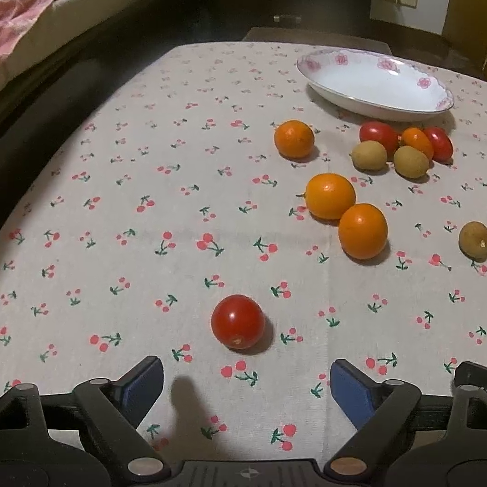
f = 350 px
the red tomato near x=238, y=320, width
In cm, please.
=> Looks like 2.9 centimetres.
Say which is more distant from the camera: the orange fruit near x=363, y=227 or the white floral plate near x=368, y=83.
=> The white floral plate is deeper.
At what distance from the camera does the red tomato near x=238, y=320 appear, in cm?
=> Maybe 17.6 centimetres.
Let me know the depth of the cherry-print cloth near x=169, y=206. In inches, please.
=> About 9.9 inches from the camera.
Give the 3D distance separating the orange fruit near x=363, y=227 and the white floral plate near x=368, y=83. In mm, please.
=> roughly 286 millimetres
